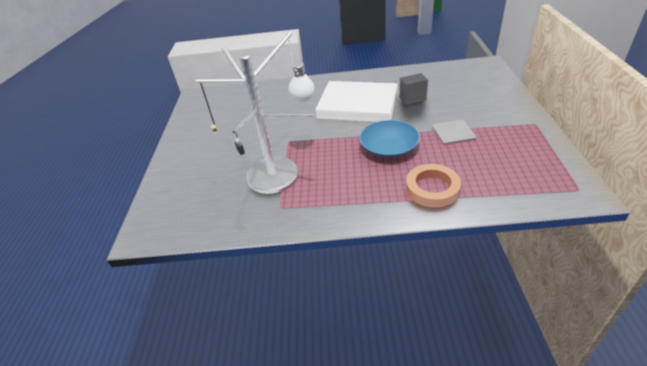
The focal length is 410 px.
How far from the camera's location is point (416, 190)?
864mm

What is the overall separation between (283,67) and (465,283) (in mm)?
1497

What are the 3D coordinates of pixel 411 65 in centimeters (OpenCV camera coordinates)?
(28.7, -38.2, 133.5)

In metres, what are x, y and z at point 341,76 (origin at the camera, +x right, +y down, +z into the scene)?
(0.058, -0.345, 1.326)

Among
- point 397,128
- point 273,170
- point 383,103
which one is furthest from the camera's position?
point 383,103

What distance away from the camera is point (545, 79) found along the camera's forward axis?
1254mm

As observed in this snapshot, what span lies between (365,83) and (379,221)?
0.529 metres

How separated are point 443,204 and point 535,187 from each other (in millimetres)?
205

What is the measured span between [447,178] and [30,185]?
96.50 inches

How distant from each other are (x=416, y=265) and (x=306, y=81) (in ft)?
3.501

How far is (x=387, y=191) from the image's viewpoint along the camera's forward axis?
0.904m

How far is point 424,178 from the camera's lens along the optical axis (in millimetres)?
924

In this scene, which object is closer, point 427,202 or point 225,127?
point 427,202

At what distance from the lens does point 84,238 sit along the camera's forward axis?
2.002m

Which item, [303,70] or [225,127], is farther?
[225,127]

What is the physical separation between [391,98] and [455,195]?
396 millimetres

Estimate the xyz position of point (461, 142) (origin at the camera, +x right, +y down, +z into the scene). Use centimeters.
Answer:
(33.9, -10.1, 100.8)

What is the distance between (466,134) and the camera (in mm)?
1017

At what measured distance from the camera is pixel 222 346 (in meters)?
1.514

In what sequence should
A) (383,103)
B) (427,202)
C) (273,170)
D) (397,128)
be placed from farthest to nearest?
(383,103), (397,128), (273,170), (427,202)

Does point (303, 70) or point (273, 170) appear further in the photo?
point (273, 170)

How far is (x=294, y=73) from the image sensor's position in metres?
0.893

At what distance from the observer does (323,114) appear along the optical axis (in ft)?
3.745
